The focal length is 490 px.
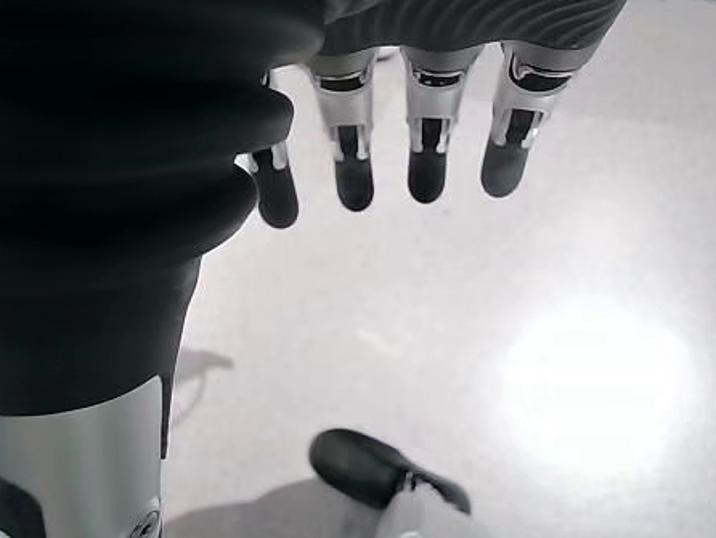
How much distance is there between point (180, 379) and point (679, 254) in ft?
1.95

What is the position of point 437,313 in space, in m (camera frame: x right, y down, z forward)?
(0.093, 0.053, 0.572)

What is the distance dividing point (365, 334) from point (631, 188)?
0.36 metres

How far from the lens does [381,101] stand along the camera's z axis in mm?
633

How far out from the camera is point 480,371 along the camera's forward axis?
55.3 cm

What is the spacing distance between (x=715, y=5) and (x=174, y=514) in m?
0.88

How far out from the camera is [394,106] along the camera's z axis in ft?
2.07

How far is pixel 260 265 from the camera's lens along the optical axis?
616 millimetres

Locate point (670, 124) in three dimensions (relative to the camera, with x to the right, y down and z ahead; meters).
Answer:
(0.371, -0.172, 0.568)

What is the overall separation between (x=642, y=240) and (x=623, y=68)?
0.709 feet

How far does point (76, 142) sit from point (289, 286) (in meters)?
0.57

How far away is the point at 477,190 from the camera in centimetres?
59.1

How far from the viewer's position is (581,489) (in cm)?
51.5

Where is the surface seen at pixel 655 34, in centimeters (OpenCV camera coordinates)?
(36.7, -28.9, 59.1)

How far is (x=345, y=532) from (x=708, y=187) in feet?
1.86

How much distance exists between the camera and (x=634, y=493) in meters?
0.51

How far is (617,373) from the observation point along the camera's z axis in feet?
1.74

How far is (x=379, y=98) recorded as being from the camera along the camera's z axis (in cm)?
63.4
